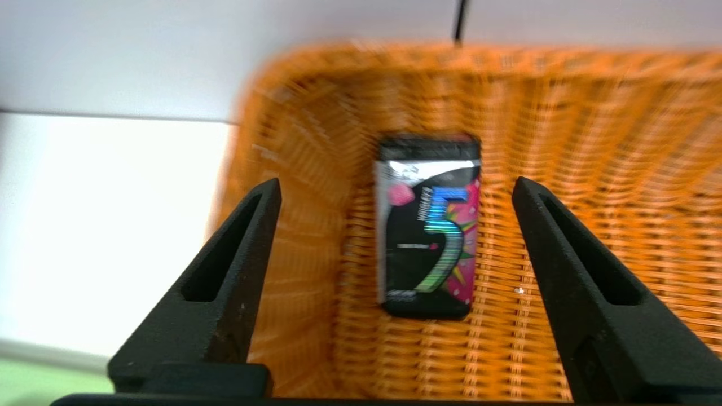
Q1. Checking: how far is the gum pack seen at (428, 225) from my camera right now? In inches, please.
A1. approximately 6.5 inches

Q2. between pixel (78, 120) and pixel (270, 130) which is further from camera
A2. pixel (78, 120)

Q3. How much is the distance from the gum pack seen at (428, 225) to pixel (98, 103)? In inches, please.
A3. approximately 10.1 inches

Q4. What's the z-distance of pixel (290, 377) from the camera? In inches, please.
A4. approximately 6.6 inches

